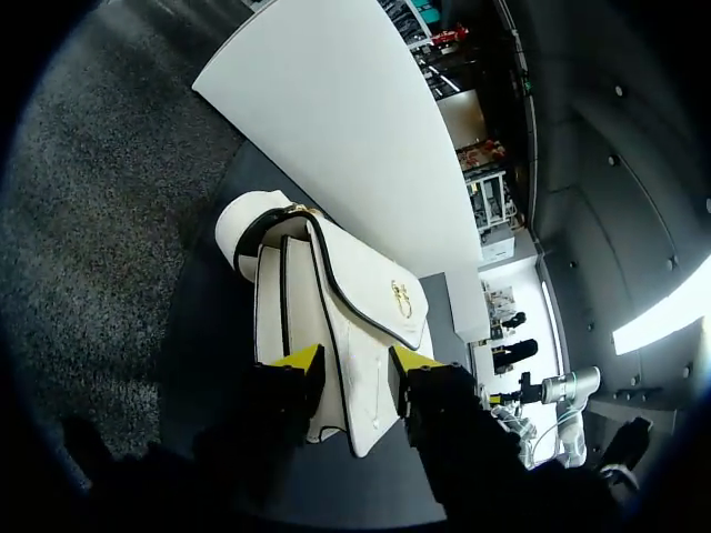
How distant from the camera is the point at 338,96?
0.132m

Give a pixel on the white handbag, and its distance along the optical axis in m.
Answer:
(357,283), 0.122 m

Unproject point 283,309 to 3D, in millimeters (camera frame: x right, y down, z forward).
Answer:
(-36, 22, 113)

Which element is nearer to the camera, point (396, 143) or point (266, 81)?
point (266, 81)

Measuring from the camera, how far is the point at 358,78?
0.120 metres

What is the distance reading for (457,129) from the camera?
3248 millimetres

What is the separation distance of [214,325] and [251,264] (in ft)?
0.145

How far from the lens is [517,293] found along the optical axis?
4.595 meters

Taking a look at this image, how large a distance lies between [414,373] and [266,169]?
198 millimetres

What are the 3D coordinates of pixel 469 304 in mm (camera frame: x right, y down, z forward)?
(459, 161, 858)

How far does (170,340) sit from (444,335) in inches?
27.82

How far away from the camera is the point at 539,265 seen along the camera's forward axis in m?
4.288

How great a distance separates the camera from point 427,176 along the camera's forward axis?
0.627 ft

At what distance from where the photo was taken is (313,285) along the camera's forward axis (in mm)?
119

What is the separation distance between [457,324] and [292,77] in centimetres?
93.2

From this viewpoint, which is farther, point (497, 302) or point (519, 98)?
point (497, 302)

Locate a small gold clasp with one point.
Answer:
[402,297]

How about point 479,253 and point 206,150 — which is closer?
point 206,150

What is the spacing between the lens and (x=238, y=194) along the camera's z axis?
15.6 centimetres
